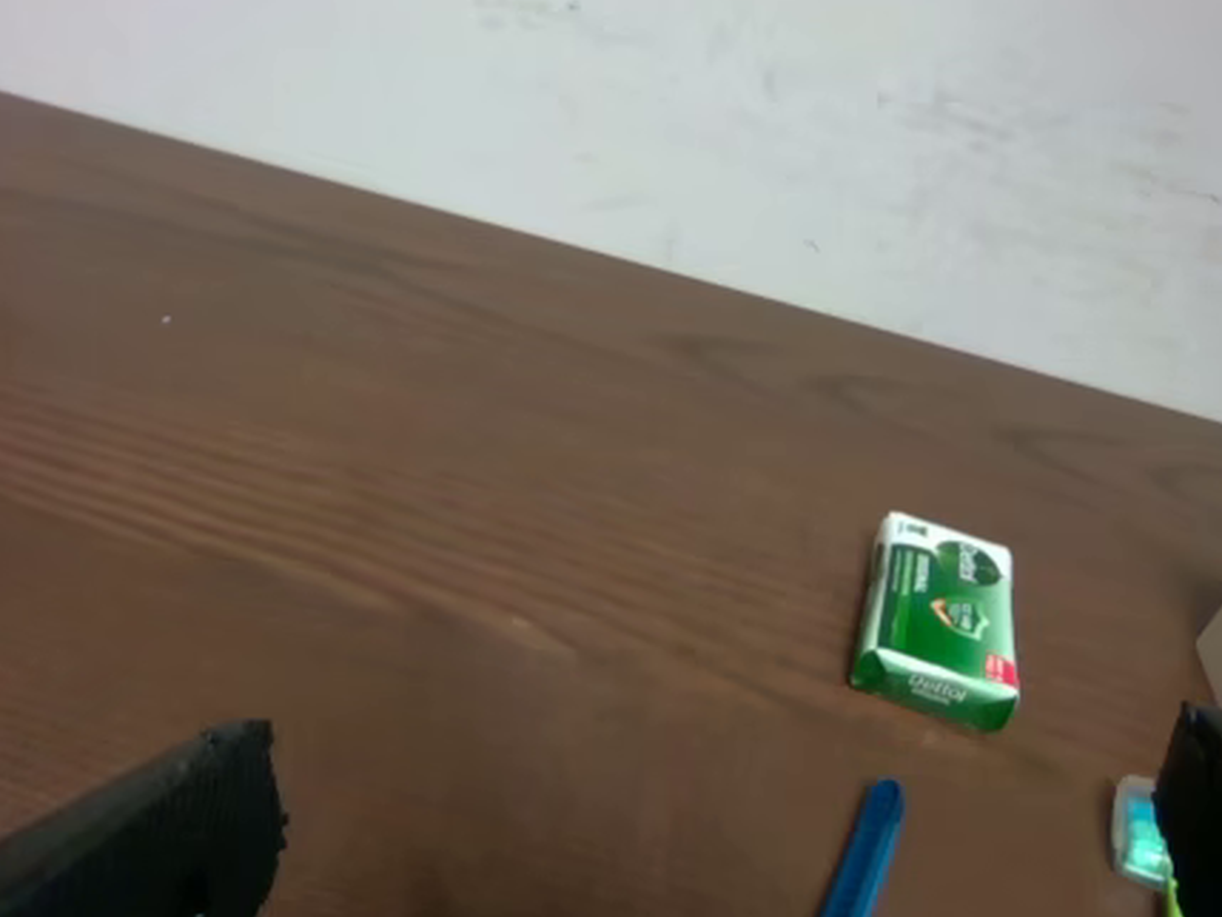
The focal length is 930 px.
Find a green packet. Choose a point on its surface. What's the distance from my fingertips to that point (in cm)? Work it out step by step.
Where the fingertips would meet: at (693, 762), depth: about 9.5 cm
Green packet: at (932, 656), depth: about 32.9 cm
Ahead = object depth - fingertip depth = 32.9 - 9.5 = 23.4 cm
Right of the fingertips: about 8.3 cm
Down from the fingertips: about 4.5 cm
Total distance = sqrt(ahead^2 + right^2 + down^2) = sqrt(23.4^2 + 8.3^2 + 4.5^2) = 25.2 cm
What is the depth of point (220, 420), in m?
0.384
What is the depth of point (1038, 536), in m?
0.459
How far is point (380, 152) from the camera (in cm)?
60.3
